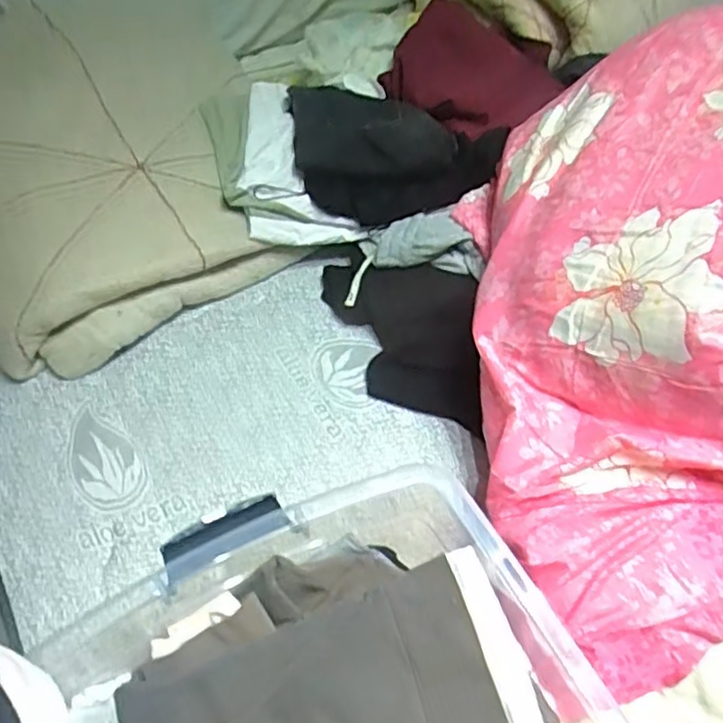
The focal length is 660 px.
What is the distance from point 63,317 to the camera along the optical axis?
959 mm

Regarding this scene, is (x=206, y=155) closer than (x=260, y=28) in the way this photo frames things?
Yes

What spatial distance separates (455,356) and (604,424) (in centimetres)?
30.1

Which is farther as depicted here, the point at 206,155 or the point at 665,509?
the point at 206,155

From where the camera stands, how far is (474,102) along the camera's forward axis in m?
1.35

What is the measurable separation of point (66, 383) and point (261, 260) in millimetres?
368

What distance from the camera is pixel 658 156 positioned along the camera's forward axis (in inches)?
31.93

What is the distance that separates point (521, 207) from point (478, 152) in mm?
253

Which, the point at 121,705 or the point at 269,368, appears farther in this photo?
the point at 269,368

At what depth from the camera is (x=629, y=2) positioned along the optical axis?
1.34m

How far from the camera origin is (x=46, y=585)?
33.36 inches

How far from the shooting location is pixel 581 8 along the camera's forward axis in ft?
4.29

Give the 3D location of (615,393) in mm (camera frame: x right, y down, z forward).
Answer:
(300, 38, 778)

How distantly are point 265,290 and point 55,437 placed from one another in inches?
16.10

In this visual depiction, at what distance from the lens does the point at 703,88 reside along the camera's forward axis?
2.788ft

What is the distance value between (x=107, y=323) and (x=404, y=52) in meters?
0.79

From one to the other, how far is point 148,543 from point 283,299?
46.2 centimetres

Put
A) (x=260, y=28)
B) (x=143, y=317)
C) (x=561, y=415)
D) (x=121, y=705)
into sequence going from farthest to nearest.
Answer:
1. (x=260, y=28)
2. (x=143, y=317)
3. (x=561, y=415)
4. (x=121, y=705)

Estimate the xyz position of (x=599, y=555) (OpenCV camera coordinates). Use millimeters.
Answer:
(266, 217, 738)

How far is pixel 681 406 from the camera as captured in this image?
0.74 metres

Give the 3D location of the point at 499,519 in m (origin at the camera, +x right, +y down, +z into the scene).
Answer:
(0.166, 0.191, 0.795)

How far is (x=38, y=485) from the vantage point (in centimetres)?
92.0

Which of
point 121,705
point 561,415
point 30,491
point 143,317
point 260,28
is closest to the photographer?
point 121,705
